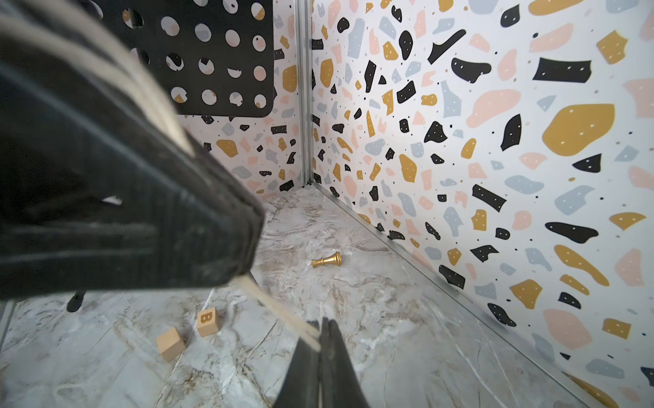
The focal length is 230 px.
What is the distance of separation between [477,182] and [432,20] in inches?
10.41

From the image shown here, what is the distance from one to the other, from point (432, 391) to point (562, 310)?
0.238 meters

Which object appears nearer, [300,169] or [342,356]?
[342,356]

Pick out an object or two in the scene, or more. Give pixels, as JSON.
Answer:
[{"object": "drawstring", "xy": [279, 308]}]

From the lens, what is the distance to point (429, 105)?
0.425 metres

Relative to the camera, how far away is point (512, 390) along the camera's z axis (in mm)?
347

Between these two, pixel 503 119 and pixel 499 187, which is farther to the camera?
pixel 499 187

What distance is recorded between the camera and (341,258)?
20.18 inches

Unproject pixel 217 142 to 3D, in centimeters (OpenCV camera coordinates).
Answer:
(-28.2, -15.1, 61.5)

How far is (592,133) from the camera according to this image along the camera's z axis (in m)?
0.281

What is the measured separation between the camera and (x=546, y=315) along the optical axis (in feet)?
1.245

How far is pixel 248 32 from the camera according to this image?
1.239 feet

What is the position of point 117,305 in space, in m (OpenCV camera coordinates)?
(-0.397, 0.186, 0.444)

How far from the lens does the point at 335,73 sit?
580mm

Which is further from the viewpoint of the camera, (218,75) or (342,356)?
(218,75)

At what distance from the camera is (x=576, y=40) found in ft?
0.879

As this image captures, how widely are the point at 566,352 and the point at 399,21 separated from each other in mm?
597

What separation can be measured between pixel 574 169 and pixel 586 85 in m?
0.097
